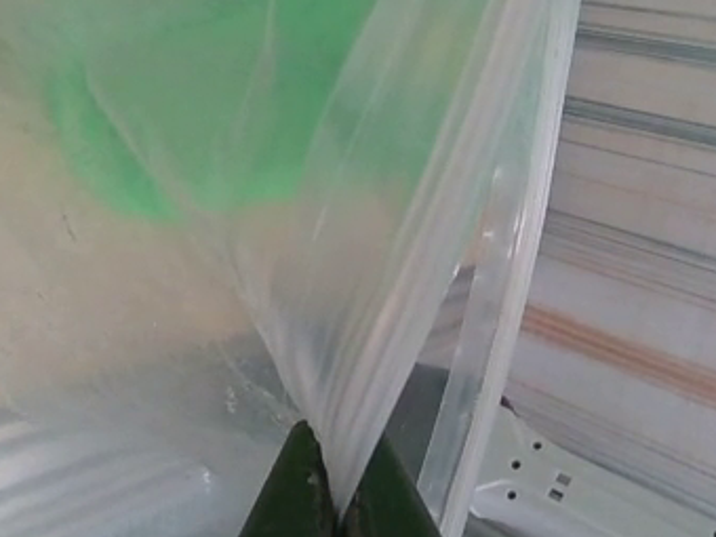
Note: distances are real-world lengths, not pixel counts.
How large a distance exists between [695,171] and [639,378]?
0.210 meters

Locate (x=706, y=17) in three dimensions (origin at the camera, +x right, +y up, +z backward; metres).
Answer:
(0.316, 0.227, -0.732)

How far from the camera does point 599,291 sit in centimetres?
84.0

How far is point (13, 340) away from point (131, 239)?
0.221 ft

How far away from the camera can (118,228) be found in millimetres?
352

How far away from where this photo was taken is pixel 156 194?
1.153 ft

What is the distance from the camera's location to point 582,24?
2.629 ft

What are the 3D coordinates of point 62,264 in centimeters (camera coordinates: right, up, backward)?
(-12.8, 0.2, -35.1)

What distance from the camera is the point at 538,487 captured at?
539mm

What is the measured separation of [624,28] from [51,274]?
0.622m

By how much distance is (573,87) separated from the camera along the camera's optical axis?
0.817 metres

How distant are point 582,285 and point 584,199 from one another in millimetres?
88

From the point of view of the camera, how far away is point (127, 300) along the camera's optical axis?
35.9 cm

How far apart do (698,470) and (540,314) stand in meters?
0.205

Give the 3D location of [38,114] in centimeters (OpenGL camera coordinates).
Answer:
(-13.4, 6.4, -33.4)

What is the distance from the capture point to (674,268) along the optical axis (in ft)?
2.597

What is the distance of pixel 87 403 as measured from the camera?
371mm
